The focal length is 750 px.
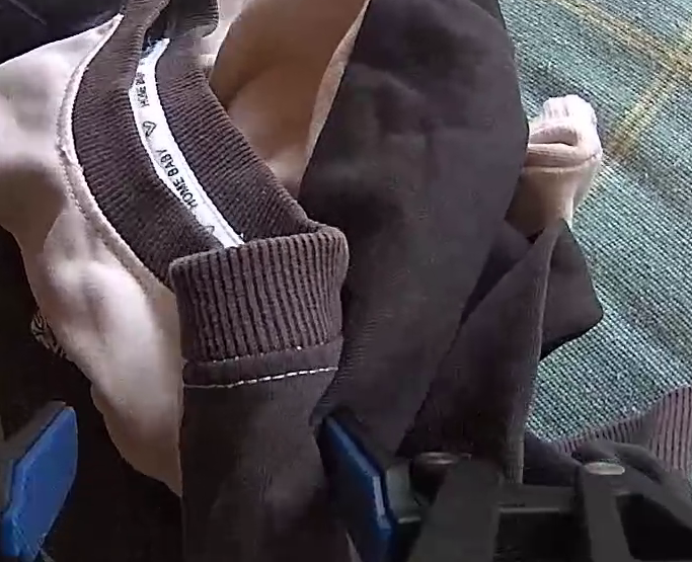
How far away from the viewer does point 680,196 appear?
0.709ft

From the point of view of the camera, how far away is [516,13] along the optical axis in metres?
0.255

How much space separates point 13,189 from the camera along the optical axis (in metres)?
0.214

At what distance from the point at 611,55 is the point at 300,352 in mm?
169

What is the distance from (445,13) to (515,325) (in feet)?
0.259

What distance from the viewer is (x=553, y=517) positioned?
0.088 meters

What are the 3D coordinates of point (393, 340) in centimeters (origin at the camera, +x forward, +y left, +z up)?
(14.0, -0.9, -1.1)

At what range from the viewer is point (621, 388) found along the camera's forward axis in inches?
8.35

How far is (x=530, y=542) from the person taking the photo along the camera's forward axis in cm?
9.2

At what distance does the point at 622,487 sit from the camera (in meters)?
0.087

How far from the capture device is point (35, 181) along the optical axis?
208mm

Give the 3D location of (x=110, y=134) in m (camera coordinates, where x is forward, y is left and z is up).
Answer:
(0.201, 0.065, 0.041)

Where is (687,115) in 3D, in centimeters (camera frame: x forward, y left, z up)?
(22.1, -11.2, 5.0)

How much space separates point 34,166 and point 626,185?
18.2 centimetres

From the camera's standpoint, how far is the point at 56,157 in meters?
0.208
